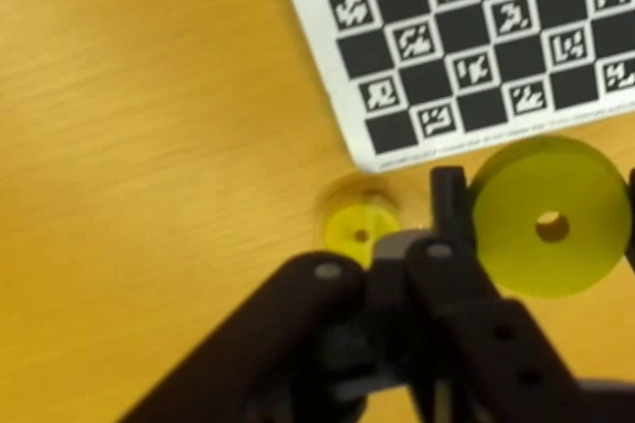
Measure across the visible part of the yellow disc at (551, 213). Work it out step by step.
True size ~ 3.6 cm
Edges: (539, 137), (564, 294)
Size in pixels = sqrt((564 - 539)**2 + (294 - 137)**2) = 159 px
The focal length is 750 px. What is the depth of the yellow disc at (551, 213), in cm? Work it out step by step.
Depth = focal length * true size / size in pixels = 750 * 3.6 / 159 = 17.0 cm
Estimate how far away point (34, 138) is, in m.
0.32
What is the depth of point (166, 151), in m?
0.33
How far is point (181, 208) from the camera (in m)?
0.34
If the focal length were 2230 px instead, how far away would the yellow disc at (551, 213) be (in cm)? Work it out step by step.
Depth = focal length * true size / size in pixels = 2230 * 3.6 / 159 = 50.5 cm
